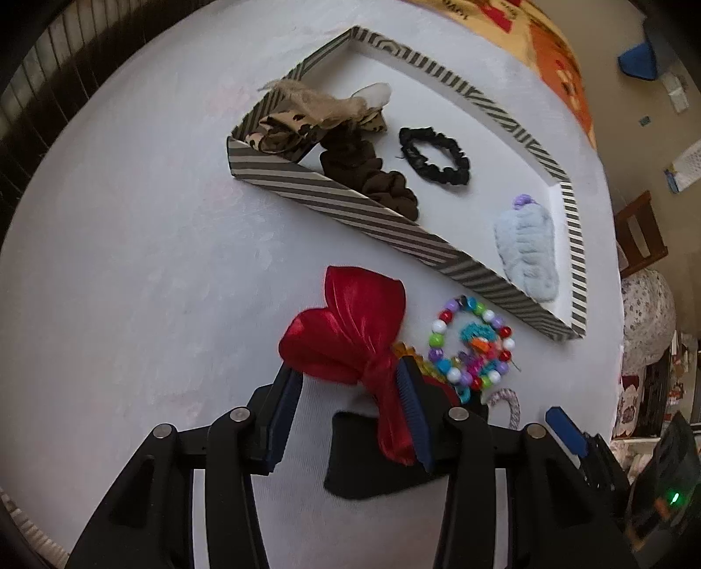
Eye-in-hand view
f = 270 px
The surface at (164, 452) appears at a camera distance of 0.054 meters.
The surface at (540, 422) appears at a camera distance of 0.198 meters.
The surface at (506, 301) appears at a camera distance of 0.180 meters.
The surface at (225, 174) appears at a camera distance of 0.144 meters.
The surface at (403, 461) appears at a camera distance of 0.094 meters.
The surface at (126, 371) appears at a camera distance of 0.106 meters.
